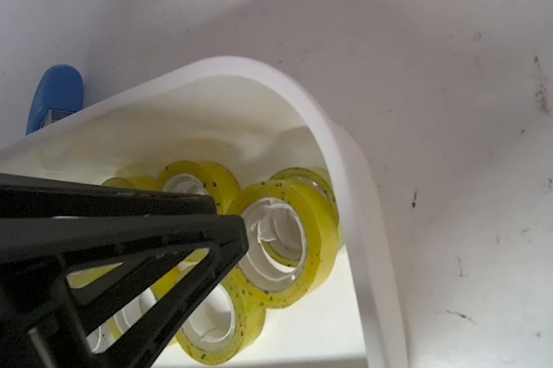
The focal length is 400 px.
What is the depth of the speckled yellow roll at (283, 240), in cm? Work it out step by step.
Physical size ≈ 5.0 cm
Edge pixels: (282, 180), (286, 307)
Size in the image = √((286 - 282)² + (307 - 180)²) = 127 px
Distance from the camera = focal length · physical size / size in the image = 400 · 5.0 / 127 = 15.7 cm
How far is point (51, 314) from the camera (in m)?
0.103
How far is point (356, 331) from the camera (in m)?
0.187
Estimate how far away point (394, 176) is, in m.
0.178
